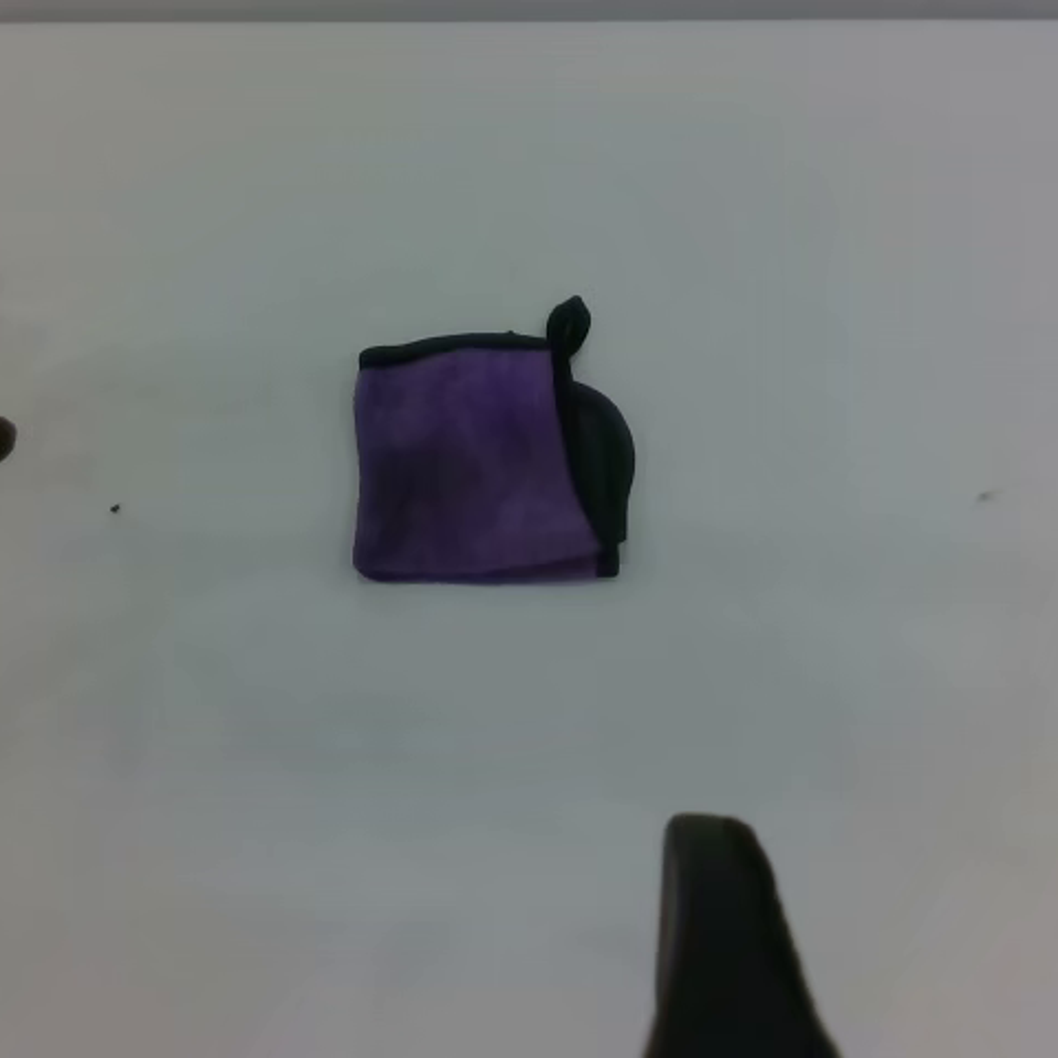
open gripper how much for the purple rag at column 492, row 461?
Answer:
120 mm
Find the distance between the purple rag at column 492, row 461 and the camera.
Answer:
578 mm
